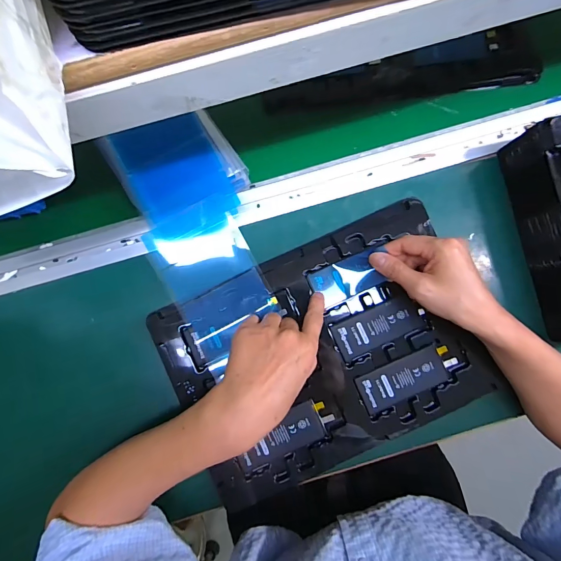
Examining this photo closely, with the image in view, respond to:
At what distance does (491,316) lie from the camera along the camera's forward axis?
315mm

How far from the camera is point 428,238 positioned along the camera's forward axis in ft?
1.06

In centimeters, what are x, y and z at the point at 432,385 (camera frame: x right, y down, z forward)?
(16.6, 11.4, 37.4)

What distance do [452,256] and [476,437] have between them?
14.28 inches

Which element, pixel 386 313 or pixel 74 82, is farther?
pixel 386 313

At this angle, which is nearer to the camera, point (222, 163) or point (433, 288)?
point (433, 288)

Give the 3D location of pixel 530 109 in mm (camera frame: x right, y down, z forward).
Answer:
(305, -209, 418)

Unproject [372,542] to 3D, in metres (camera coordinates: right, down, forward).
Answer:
(0.084, 0.240, 0.313)

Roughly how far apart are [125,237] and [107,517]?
28.1 cm

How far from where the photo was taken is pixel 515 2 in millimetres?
211

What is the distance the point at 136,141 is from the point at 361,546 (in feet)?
1.50

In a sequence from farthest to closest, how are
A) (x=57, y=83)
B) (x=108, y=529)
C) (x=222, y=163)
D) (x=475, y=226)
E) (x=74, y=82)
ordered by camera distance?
(x=475, y=226)
(x=222, y=163)
(x=108, y=529)
(x=74, y=82)
(x=57, y=83)

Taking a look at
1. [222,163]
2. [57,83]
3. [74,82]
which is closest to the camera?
[57,83]

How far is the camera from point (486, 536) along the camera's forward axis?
0.32 meters

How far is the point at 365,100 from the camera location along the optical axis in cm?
41.5

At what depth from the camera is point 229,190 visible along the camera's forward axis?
0.37 meters

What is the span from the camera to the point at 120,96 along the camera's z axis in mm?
198

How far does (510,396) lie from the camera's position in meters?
0.38

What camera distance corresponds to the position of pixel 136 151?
366 millimetres

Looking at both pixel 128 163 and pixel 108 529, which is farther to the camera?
pixel 128 163

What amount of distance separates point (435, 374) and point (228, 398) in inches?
9.18

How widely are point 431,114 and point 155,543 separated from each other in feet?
1.79

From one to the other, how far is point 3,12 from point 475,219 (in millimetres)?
440
